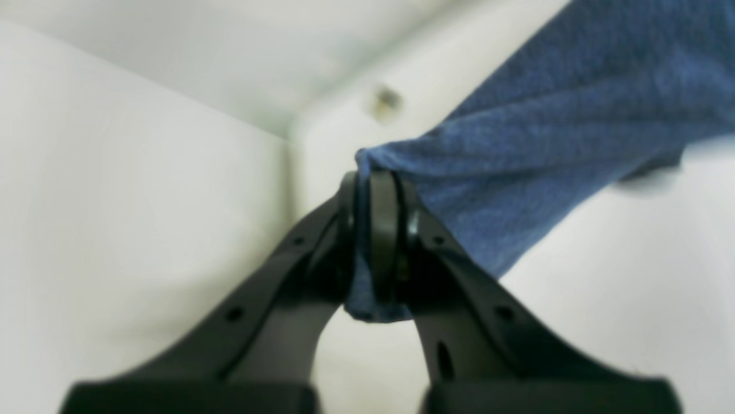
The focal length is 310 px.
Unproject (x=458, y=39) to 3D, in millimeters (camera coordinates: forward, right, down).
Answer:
(544, 148, -298)

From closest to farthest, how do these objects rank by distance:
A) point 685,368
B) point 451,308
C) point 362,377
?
point 451,308
point 685,368
point 362,377

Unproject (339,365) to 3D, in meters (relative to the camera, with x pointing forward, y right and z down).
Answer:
(0.503, -0.056, 0.251)

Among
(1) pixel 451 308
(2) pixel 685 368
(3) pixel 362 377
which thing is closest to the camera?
(1) pixel 451 308

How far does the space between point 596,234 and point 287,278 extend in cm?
38.1

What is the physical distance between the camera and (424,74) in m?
0.58

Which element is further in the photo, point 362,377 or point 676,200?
point 362,377

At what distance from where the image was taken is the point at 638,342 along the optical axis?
0.976 feet

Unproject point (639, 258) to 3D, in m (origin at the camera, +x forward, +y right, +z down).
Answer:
(0.313, 0.270, 0.049)

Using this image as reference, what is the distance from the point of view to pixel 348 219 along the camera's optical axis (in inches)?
3.63

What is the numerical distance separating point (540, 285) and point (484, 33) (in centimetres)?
40.8

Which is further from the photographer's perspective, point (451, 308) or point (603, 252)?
point (603, 252)

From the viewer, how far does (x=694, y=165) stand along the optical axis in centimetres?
30.0

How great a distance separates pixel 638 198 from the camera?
1.063 feet

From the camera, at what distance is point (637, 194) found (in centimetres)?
32.5

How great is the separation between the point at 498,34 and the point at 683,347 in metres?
0.47

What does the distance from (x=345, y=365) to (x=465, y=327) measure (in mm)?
486

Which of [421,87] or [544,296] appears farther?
[421,87]

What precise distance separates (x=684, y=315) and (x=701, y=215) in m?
0.10

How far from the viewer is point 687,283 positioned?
28.5 centimetres

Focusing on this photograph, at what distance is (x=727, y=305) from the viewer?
0.862ft

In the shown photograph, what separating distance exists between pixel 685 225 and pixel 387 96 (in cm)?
49.8

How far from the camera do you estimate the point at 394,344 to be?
0.45 metres
